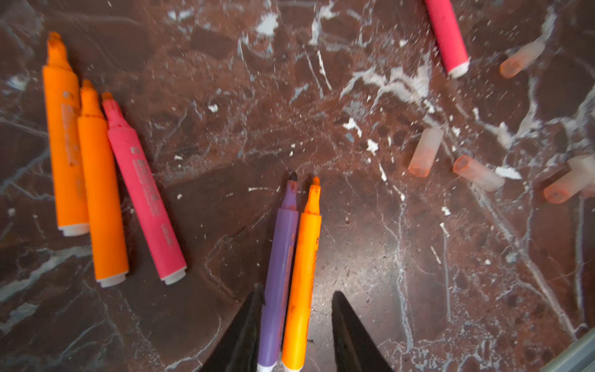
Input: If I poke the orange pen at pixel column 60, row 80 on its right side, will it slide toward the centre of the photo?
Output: No.
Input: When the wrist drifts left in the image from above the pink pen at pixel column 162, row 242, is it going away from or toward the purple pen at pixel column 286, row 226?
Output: Away from.
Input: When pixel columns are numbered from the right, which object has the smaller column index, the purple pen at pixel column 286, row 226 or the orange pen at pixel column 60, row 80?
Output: The purple pen.
